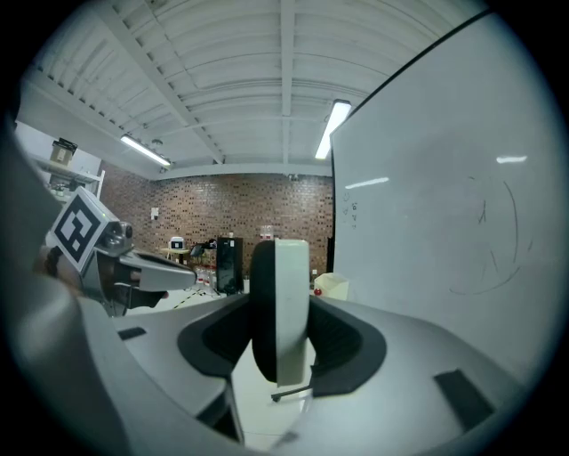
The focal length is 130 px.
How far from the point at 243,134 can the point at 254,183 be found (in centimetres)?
102.0

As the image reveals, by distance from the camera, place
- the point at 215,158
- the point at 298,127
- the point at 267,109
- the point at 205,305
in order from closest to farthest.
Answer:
the point at 205,305, the point at 267,109, the point at 298,127, the point at 215,158

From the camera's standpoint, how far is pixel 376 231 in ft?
1.276

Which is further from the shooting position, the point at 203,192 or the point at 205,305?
the point at 203,192

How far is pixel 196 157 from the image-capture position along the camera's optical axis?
9.036 feet

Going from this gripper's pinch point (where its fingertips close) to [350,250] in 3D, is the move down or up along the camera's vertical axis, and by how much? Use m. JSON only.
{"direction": "down", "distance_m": 0.045}

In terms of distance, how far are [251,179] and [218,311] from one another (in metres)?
3.034

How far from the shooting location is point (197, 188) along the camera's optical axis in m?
2.810

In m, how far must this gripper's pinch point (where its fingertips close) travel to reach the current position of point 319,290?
0.464

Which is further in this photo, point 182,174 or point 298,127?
point 182,174

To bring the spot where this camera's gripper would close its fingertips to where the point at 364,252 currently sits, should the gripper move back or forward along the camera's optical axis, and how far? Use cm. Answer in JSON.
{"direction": "forward", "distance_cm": 32.6}

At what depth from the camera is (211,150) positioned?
2.325 meters

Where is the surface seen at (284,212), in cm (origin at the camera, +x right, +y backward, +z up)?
(3.0, -277.0, 28.7)

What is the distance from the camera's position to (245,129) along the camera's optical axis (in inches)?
79.34

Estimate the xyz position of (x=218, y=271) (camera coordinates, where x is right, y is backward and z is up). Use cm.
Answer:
(-119.7, -225.6, -82.5)

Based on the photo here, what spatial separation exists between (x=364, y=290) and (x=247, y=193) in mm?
2773

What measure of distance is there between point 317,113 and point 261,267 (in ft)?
7.837

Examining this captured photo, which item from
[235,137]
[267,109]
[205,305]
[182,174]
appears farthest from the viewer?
[182,174]

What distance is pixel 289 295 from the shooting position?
76 millimetres

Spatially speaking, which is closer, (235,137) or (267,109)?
(267,109)

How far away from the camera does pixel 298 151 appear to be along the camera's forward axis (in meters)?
2.668

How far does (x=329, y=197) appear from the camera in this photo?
2813 millimetres

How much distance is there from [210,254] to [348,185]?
251.7cm

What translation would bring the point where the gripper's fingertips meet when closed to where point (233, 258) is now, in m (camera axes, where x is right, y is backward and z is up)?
(-0.892, -2.183, -0.530)

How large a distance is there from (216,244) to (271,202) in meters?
1.408

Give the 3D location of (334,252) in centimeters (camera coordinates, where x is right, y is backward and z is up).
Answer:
(23.7, -59.1, -12.1)

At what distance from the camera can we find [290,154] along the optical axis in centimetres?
280.0
